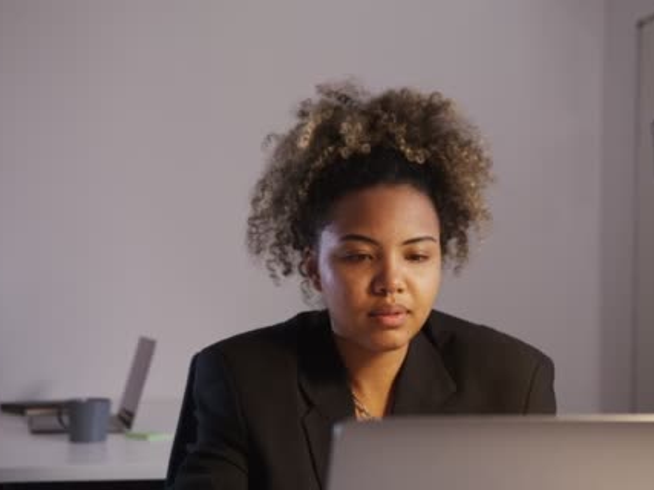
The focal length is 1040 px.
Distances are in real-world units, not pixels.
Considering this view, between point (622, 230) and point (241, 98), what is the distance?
1.28 m

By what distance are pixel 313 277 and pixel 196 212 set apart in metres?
1.96

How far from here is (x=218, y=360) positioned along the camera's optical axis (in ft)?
4.26

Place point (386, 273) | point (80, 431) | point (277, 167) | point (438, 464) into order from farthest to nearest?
point (80, 431) → point (277, 167) → point (386, 273) → point (438, 464)

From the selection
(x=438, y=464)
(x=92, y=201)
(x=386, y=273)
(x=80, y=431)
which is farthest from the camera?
(x=92, y=201)

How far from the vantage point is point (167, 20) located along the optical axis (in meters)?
3.25

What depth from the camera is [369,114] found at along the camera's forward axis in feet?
4.36

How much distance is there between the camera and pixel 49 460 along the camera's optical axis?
211 cm

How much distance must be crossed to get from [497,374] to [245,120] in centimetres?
212

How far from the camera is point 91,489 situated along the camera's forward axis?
84.6 inches

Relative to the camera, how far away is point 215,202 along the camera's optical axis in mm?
3263

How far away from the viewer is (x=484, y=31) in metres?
3.47

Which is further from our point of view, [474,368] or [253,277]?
[253,277]

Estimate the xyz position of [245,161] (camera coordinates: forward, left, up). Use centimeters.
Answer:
(328, 25, 26)

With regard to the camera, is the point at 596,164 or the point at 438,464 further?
the point at 596,164

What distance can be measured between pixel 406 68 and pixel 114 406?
1.42m

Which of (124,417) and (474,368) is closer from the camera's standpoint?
(474,368)

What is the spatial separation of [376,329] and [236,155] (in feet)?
7.07

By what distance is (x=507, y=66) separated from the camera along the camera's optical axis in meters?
3.47

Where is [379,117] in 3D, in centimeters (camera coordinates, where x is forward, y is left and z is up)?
(133, -7, 16)

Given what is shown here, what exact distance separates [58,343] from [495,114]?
1.58 m

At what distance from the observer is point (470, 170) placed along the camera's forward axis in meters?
1.33

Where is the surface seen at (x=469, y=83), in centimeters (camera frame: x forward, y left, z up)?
(345, -47, 54)
